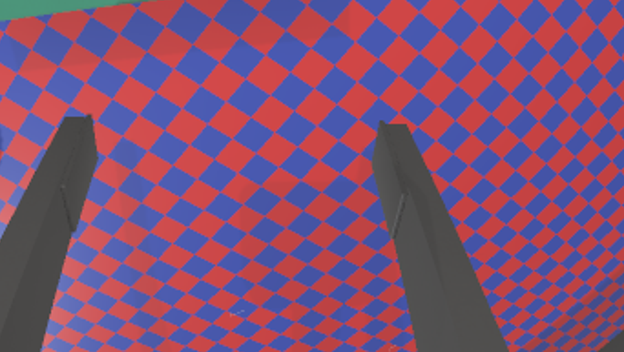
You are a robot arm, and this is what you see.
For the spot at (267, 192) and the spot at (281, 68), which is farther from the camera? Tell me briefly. The spot at (267, 192), it's more distant.
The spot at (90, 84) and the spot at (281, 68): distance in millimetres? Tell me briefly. They're about 58 mm apart.
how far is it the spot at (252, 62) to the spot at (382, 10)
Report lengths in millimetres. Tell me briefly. I'd say 42 mm.
